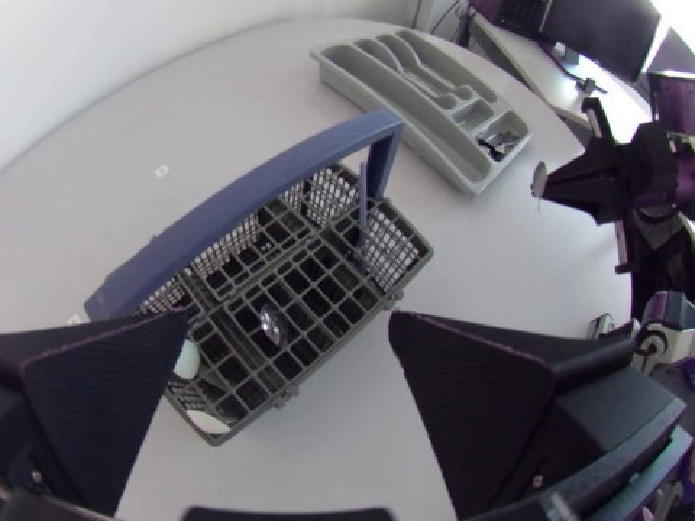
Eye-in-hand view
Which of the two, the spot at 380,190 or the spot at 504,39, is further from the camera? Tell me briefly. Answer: The spot at 504,39 is further.
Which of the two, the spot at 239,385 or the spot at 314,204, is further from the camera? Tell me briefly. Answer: The spot at 314,204 is further.
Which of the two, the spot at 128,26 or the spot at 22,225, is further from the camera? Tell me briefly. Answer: The spot at 128,26 is further.
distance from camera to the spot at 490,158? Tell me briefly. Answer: Roughly 45.8 cm from the viewpoint.
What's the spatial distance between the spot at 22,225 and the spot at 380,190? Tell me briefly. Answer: I'd say 49.4 cm.
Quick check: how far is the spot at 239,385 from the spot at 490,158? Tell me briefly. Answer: Close to 45.9 cm.
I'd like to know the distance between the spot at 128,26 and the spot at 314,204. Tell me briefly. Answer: I'd say 52.2 cm.
